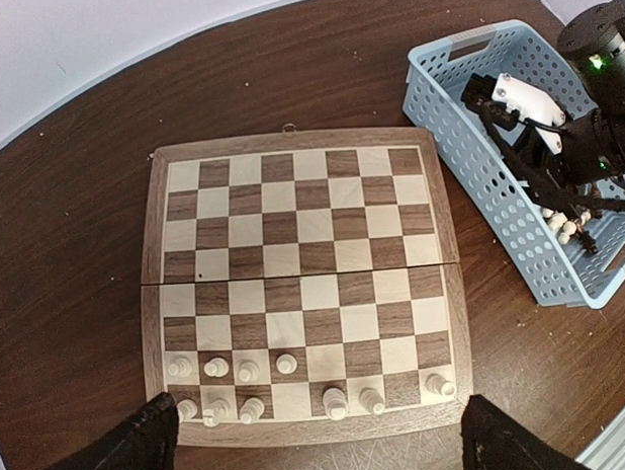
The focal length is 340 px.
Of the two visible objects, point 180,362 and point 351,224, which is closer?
point 180,362

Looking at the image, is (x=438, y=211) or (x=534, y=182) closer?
(x=534, y=182)

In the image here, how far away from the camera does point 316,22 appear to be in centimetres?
41.4

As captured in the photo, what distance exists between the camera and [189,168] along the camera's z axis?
317 millimetres

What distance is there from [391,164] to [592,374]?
331 millimetres

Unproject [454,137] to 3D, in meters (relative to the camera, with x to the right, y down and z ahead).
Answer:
(0.136, -0.094, 0.299)

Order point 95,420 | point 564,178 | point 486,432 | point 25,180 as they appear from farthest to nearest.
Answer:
point 25,180
point 95,420
point 564,178
point 486,432

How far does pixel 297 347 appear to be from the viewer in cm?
26.7

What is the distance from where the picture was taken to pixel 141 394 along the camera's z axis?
0.905 ft

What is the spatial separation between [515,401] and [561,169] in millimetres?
225

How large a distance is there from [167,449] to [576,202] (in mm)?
317

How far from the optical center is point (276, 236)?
295mm

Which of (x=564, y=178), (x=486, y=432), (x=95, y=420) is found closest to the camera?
(x=486, y=432)

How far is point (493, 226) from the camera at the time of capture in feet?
1.032

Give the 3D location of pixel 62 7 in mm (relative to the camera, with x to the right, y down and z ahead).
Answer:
(-319, -290, 286)

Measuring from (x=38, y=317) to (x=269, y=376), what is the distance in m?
0.281

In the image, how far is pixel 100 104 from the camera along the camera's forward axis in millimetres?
379

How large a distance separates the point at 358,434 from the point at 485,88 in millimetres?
303

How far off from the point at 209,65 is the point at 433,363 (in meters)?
0.422

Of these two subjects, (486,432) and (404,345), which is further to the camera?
(404,345)

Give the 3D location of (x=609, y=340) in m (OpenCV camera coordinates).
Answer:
(0.350, 0.123, 0.282)

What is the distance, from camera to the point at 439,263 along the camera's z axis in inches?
11.31

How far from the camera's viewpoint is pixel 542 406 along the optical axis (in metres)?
0.266
